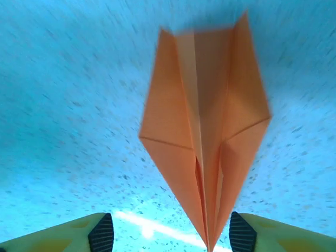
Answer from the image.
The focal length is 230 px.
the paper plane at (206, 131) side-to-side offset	right by 0.027 m
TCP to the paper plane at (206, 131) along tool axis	0.096 m
